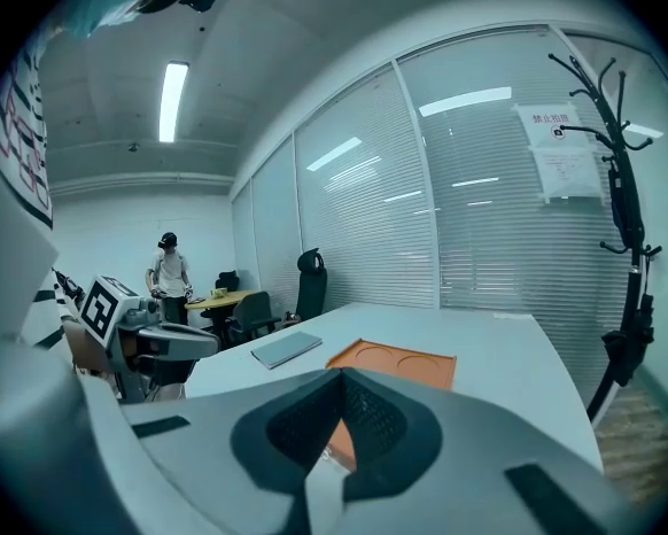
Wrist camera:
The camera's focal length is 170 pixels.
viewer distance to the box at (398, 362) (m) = 0.32
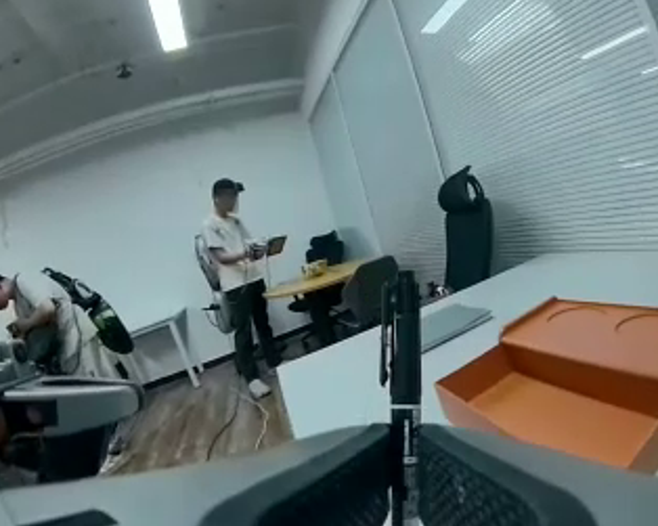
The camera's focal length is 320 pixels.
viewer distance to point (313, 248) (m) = 3.62
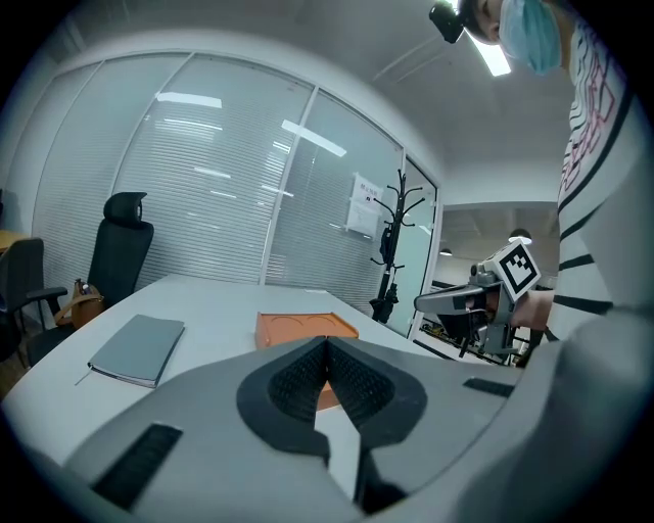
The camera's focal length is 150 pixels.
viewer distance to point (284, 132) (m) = 0.86
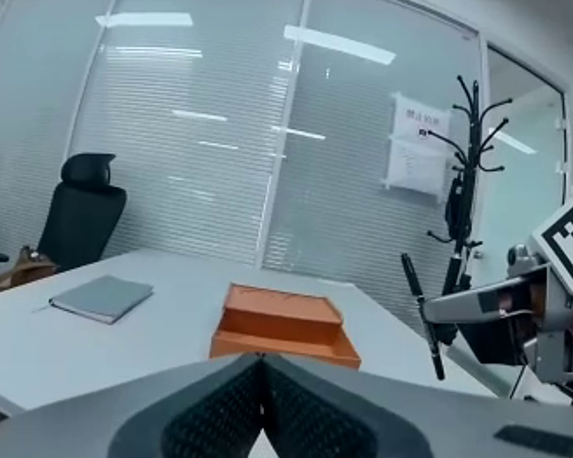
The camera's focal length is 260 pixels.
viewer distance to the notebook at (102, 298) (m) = 0.49
